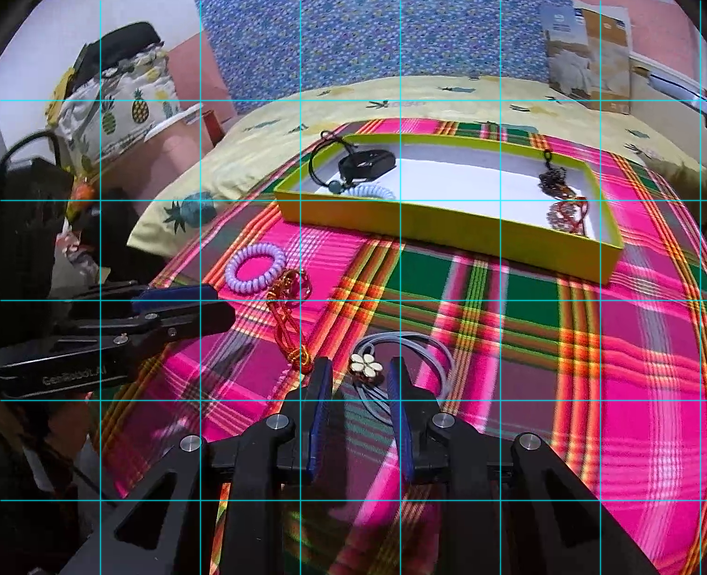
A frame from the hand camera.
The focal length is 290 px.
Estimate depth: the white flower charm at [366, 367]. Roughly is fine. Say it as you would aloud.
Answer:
thirteen centimetres
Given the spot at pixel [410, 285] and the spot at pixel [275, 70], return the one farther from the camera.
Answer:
the spot at pixel [275, 70]
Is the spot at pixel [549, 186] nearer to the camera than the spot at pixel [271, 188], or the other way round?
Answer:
the spot at pixel [549, 186]
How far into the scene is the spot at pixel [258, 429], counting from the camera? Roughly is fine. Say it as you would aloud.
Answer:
seven centimetres
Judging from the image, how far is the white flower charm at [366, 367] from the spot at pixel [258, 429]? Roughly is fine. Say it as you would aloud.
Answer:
seven centimetres
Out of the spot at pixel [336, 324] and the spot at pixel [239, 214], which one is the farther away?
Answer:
the spot at pixel [239, 214]
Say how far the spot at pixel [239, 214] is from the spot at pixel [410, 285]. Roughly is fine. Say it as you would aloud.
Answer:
twenty-one centimetres
